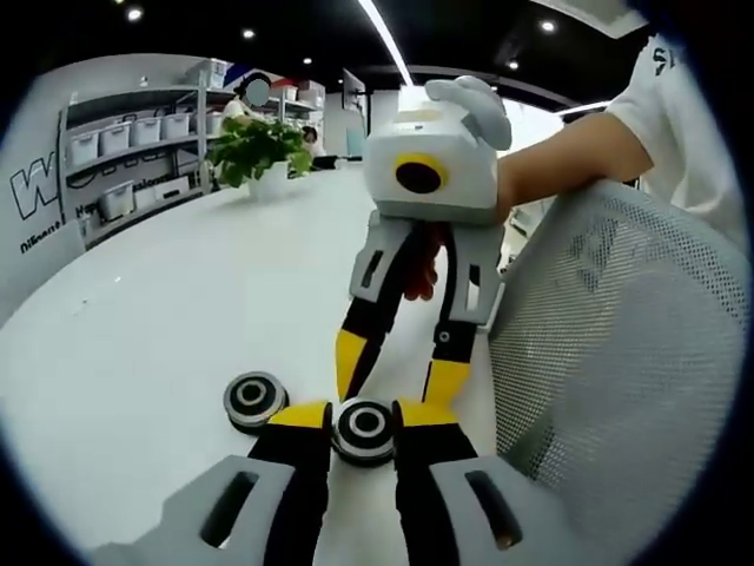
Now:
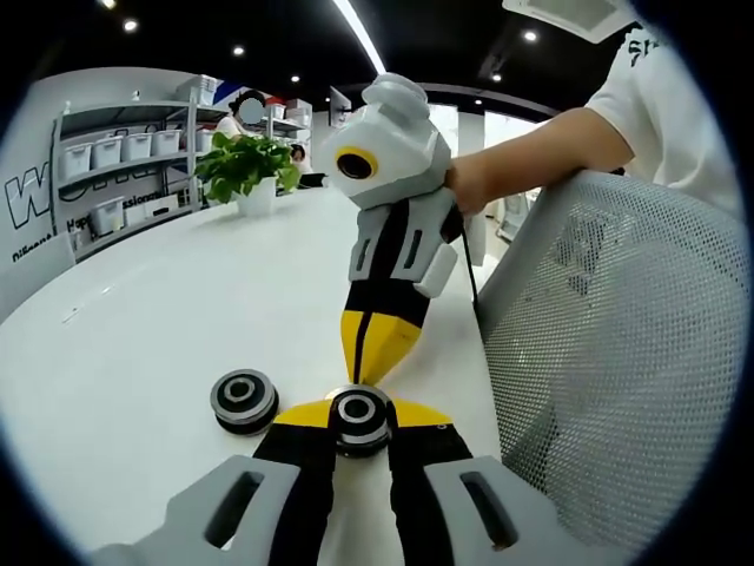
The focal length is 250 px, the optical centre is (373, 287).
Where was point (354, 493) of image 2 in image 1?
[357, 493]
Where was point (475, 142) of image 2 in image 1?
hidden
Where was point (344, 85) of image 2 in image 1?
[357, 67]
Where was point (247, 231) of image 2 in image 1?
[258, 217]
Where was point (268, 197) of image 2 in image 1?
[279, 181]
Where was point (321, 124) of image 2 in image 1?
[333, 106]
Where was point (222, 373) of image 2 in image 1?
[234, 376]
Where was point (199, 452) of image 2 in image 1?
[213, 451]
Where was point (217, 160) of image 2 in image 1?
[228, 145]
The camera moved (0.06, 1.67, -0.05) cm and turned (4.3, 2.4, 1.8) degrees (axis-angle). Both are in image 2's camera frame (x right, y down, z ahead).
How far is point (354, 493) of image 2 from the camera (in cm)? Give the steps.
In image 1: (357, 493)
Lens distortion: too large to triangulate
Depth by eye ≈ 9.1 cm
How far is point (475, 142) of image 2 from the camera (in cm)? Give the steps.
In image 1: hidden, so can't triangulate
Depth by eye ≈ 451.8 cm
